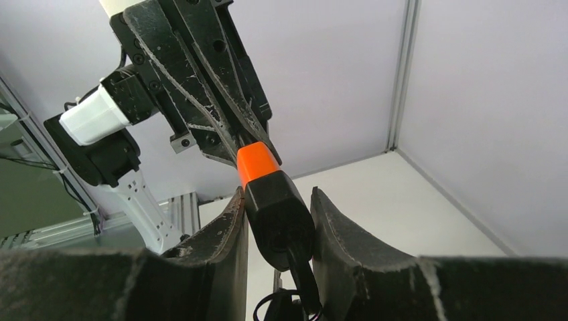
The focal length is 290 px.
Operator: Estimate, in the real 3D scene, the distance from the spot at (422, 231) to the spot at (374, 89).
Robot: 46.0 centimeters.
Operator: How far is the spot at (381, 44) from where the picture was taken?
Robot: 85.0 centimeters.
Operator: Taking depth into account, what's the distance between the spot at (343, 141) and the spot at (309, 20)?
Robot: 42.7 centimeters.
Operator: Compute the depth of the spot at (453, 150) in camera coordinates.
Robot: 80.3 centimeters.
Operator: So how far away from us is the spot at (343, 141) in this picture?
Robot: 102.0 centimeters.
Operator: When you look at this photo, can you tell me which of the two, the spot at (309, 20) or the spot at (374, 89), is positioned farther away from the camera that took it?
Robot: The spot at (374, 89).
Operator: Compute the depth of the spot at (422, 231) in camera coordinates.
Robot: 75.4 centimeters.
Operator: what is distance between the spot at (453, 150) and the spot at (67, 233)
Robot: 115.6 centimeters.
